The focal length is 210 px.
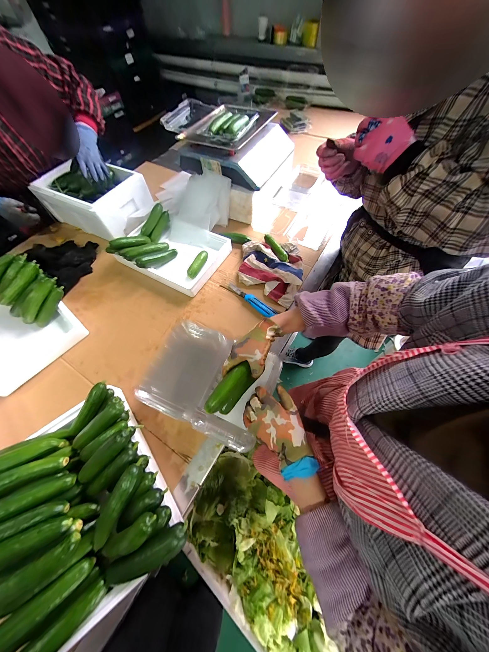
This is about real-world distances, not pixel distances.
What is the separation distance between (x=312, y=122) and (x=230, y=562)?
2.290 meters

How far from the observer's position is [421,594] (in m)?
0.148

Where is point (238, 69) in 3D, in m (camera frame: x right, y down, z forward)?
(-0.048, -1.930, 1.553)

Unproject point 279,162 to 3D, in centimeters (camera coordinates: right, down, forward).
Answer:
(18.6, -87.8, 110.9)

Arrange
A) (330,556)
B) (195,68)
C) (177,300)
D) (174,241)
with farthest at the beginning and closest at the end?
1. (195,68)
2. (174,241)
3. (177,300)
4. (330,556)

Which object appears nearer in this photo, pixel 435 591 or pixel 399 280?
pixel 435 591

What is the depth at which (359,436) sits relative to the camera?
0.228m

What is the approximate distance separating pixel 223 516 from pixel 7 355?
836 millimetres

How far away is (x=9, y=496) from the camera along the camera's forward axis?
354 mm

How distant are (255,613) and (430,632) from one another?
2.630ft

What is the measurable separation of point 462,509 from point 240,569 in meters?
0.869

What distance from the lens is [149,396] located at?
47.1cm

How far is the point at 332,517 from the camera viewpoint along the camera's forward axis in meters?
0.283

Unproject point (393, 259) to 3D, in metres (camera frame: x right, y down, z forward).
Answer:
(0.408, -0.183, 0.565)

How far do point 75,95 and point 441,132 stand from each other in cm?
109.5

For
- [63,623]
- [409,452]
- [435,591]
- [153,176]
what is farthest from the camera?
[153,176]

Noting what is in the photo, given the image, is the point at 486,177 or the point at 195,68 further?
the point at 195,68

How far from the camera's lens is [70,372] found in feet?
1.870

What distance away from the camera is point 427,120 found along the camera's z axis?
0.412m

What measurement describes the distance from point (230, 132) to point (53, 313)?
799 millimetres

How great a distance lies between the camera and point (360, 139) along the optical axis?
420 millimetres

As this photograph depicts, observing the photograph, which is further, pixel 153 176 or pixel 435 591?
pixel 153 176

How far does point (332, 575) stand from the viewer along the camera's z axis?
250 mm
